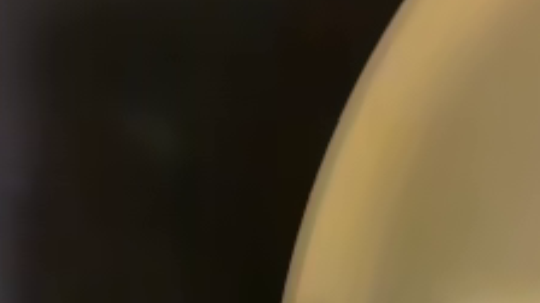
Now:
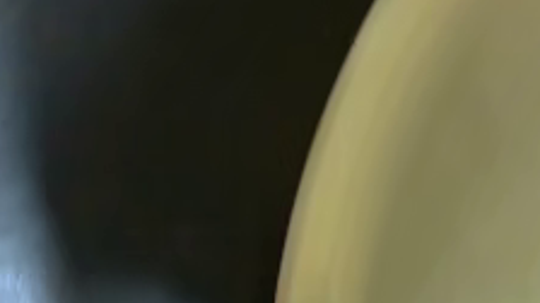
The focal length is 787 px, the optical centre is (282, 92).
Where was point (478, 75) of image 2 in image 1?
[416, 287]
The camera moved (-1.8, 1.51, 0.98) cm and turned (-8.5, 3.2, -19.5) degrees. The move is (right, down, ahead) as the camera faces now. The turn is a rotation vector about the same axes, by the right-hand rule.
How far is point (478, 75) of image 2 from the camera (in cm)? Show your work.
In image 1: (416, 287)
Lens distortion: small
Without the rotation = (416, 287) rotated by (8.5, -3.2, 19.5) degrees = (318, 193)
Shift in x = 318 - 478 = -160 px
Pixels from centre = 318 - 282 = 36 px
Depth = (focal length · move right - pixels from centre · move ahead) / shift = (787 · (-1.8) - 36 · 0.98) / (-160) = (-1416.6 - 35.28) / (-160) = -1451.88 / (-160) = 9.1 cm
